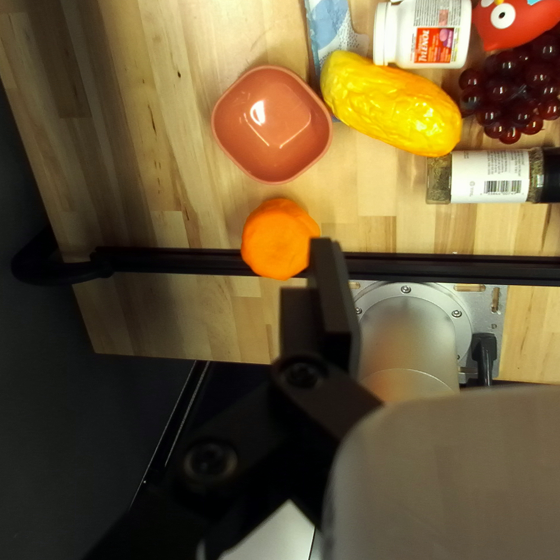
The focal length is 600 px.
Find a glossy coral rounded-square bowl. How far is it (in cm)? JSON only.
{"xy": [269, 113], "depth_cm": 51.4}
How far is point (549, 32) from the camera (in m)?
0.416
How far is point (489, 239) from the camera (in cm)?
54.6
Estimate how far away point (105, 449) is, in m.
0.820
